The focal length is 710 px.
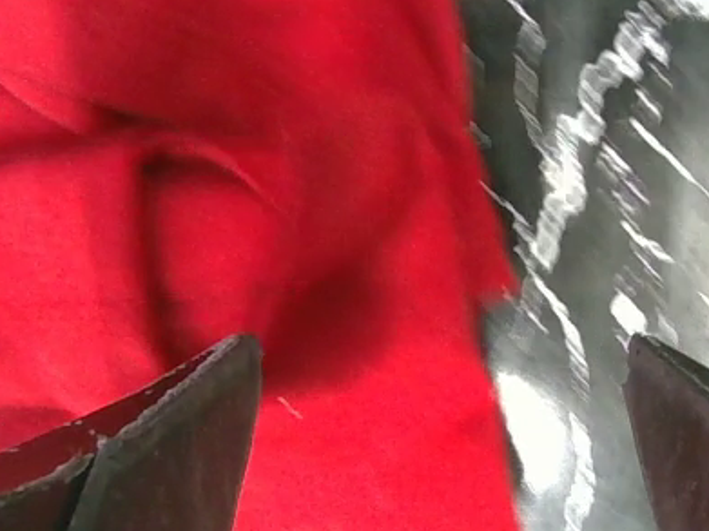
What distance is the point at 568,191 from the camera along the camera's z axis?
0.18m

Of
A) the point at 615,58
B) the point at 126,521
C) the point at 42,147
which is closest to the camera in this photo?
the point at 126,521

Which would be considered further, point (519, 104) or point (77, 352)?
point (77, 352)

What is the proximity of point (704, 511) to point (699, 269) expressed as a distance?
3.73 inches

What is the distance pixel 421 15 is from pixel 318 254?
0.06 meters

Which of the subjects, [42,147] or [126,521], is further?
[42,147]

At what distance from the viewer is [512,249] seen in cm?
18.3

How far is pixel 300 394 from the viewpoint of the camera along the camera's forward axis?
188 mm

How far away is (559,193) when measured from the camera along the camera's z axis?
0.18 m

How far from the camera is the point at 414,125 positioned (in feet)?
0.57

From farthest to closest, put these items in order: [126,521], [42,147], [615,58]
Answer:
1. [42,147]
2. [615,58]
3. [126,521]

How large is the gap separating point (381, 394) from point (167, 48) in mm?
101

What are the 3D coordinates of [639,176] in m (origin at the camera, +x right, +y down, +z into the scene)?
(0.072, -0.023, 0.172)

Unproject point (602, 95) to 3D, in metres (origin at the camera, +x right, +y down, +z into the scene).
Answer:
(0.061, -0.042, 0.167)

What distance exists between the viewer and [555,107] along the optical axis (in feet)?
0.56

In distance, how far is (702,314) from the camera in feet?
0.59

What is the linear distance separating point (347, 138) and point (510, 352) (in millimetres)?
72

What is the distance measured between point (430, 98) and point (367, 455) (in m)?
0.10

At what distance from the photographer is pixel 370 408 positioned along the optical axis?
0.19m

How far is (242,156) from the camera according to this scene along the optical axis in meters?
0.18

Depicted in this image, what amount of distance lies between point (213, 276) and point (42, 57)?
0.07 meters

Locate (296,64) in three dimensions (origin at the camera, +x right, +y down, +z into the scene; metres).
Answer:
(-0.014, -0.049, 0.176)
